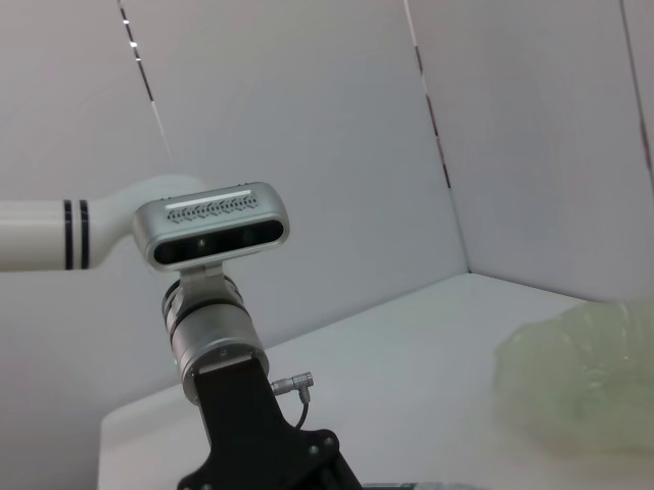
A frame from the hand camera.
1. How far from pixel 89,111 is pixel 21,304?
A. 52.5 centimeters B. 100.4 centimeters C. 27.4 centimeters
C. 27.4 centimeters
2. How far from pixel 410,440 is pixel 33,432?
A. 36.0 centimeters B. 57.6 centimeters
B. 57.6 centimeters
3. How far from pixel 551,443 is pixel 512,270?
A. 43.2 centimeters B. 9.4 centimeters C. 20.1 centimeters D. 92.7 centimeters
A. 43.2 centimeters
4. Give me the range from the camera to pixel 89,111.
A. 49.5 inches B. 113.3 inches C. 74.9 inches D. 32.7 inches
D. 32.7 inches
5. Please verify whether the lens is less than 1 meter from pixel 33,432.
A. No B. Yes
B. Yes
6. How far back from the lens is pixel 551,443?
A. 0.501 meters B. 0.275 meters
A. 0.501 meters
